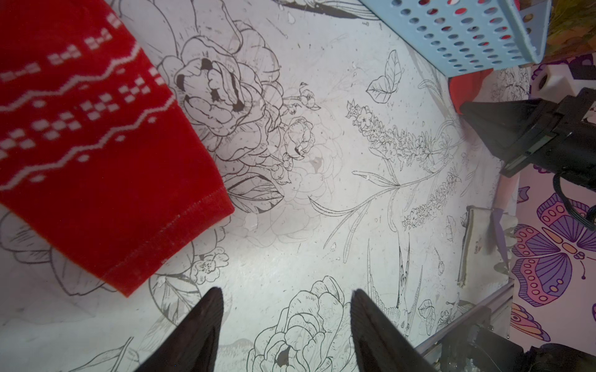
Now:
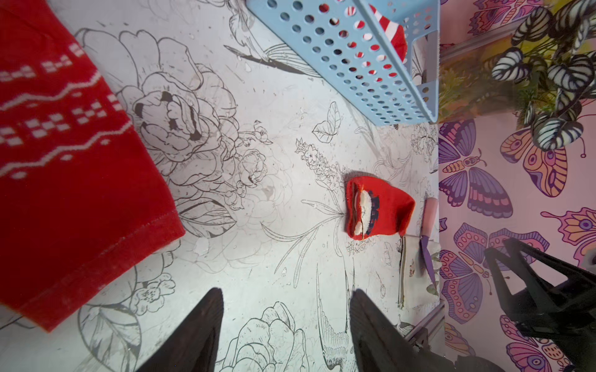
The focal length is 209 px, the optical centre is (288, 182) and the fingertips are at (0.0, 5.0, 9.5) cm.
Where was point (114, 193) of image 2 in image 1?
[166, 172]
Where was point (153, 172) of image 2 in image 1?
[199, 149]
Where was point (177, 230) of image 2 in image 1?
[226, 207]
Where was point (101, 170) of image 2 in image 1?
[152, 149]
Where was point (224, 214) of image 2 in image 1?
[272, 188]
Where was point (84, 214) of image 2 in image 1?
[142, 194]
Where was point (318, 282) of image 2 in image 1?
[369, 258]
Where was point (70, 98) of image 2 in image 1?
[116, 76]
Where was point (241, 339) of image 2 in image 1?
[291, 309]
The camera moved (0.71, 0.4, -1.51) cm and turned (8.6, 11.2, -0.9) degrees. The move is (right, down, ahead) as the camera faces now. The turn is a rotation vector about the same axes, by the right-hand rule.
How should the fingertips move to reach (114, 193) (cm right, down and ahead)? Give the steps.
Same point in image 1: (166, 172)
Lens distortion: small
Without the rotation = (166, 172) rotated by (-8.6, -11.2, 0.9) degrees = (103, 202)
Disparity in x = 103 - 114 = -11 px
Pixels from centre = 103 - 288 = -185 px
Depth = (focal length * move right - pixels from centre * move ahead) / disparity = (209 * 0.71 - (-185) * (-1.51)) / (-11) = (148.39 - 279.35) / (-11) = -130.96 / (-11) = 11.9 cm
Right of the camera = (x - centre x) * depth / focal length = (114 - 288) * 11.9 / 209 = -9.9 cm
Down from the camera = (y - centre y) * depth / focal length = (193 - 182) * 11.9 / 209 = 0.6 cm
From the fingertips = (right, down, depth) - fingertips = (-9.9, 0.6, 11.9) - (0.0, 5.0, 9.5) = (-9.9, -4.4, 2.4) cm
If I closed now, would that point be between the fingertips? no
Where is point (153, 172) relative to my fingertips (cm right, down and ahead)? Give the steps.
Same point in image 1: (199, 149)
Lens distortion: small
Without the rotation = (199, 149) rotated by (-8.6, -11.2, 0.9) degrees = (148, 177)
Disparity in x = 148 - 153 = -5 px, too small to triangulate
Depth: about 12.6 cm
Right of the camera = (x - centre x) * depth / focal length = (153 - 288) * 12.6 / 209 = -8.1 cm
Down from the camera = (y - centre y) * depth / focal length = (172 - 182) * 12.6 / 209 = -0.6 cm
From the fingertips = (right, down, depth) - fingertips = (-8.1, -0.6, 12.6) - (0.0, 5.0, 9.5) = (-8.1, -5.6, 3.1) cm
If I closed now, would that point be between the fingertips? no
